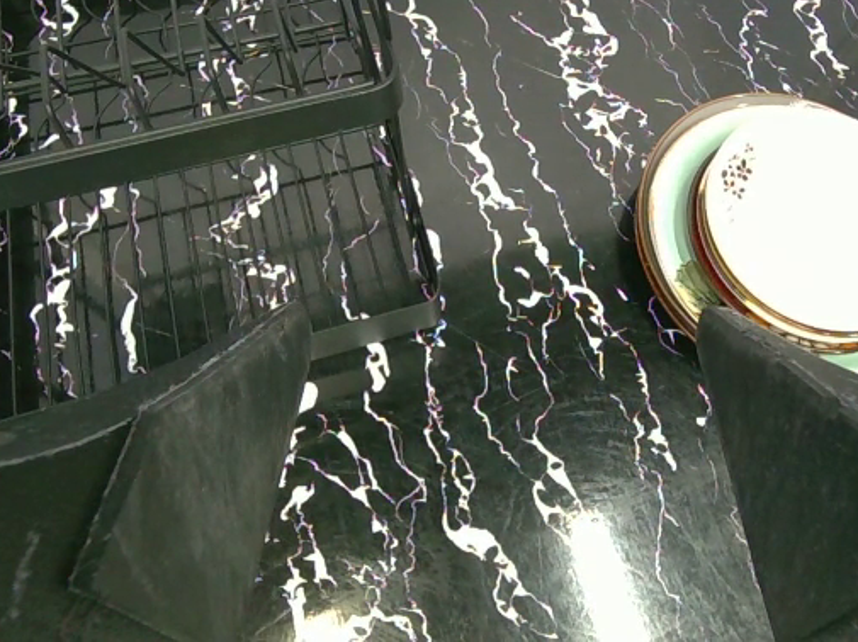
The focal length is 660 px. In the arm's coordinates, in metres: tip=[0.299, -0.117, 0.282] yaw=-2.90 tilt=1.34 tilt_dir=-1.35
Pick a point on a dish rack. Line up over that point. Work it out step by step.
Dish rack: pixel (187, 158)
Where the gripper would land: (473, 482)
Offset right in the picture: about -0.098 m
Offset up in the picture: about 0.063 m
Picture right, in the arm's axes = (cos(yaw), sin(yaw)) = (cos(-2.90), sin(-2.90)) = (-0.971, -0.239)
Picture up, in the arm's axes = (-sin(yaw), cos(yaw)) = (0.239, -0.971)
Move = offset right * picture right + offset up * picture up = -0.098 * (-0.971, -0.239) + 0.063 * (0.239, -0.971) = (0.110, -0.038) m
Target = tip + move = (0.299, -0.117) + (0.110, -0.038) = (0.409, -0.155) m
Length of the move = sqrt(0.110^2 + (-0.038)^2) = 0.116 m
Lined up already (within 0.02 m)? 0.116 >= 0.02, so no
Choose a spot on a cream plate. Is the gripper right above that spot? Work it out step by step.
Cream plate: pixel (807, 187)
Where the gripper would land: (473, 482)
Offset right in the picture: about 0.207 m
Offset up in the picture: about 0.177 m
Picture right, in the arm's axes = (cos(yaw), sin(yaw)) = (cos(-2.90), sin(-2.90)) = (-0.971, -0.239)
Picture up, in the arm's axes = (-sin(yaw), cos(yaw)) = (0.239, -0.971)
Move = offset right * picture right + offset up * picture up = 0.207 * (-0.971, -0.239) + 0.177 * (0.239, -0.971) = (-0.159, -0.221) m
Target = tip + move = (0.299, -0.117) + (-0.159, -0.221) = (0.140, -0.338) m
Length of the move = sqrt((-0.159)^2 + (-0.221)^2) = 0.272 m
Lined up (within 0.02 m)? 0.272 >= 0.02, so no
